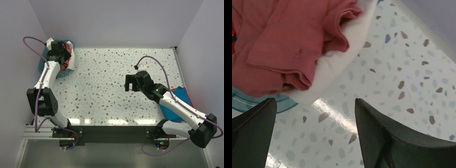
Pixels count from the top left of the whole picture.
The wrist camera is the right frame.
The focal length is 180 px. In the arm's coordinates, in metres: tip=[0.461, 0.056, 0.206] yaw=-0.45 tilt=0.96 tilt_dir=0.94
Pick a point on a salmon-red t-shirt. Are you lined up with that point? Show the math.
Salmon-red t-shirt: at (279, 18)
Spot straight below the gripper: (298, 96)
Offset right in the image ≈ -0.027 m
Offset up in the image ≈ 0.117 m
Image right, in the arm's axes = (cos(yaw), sin(yaw)) = (cos(-0.45), sin(-0.45)) = (0.900, -0.435)
Image up, in the arm's axes = (-sin(yaw), cos(yaw)) = (0.435, 0.900)
Move = offset right * image right + offset up * image up = -0.027 * (0.900, -0.435) + 0.117 * (0.435, 0.900) = (0.027, 0.117) m
Target = tip + move = (0.461, 0.056) + (0.027, 0.117) = (0.488, 0.173) m
Distance to move = sqrt(0.027^2 + 0.117^2) = 0.120 m
Lined up (within 0.02 m)? 0.120 >= 0.02, so no
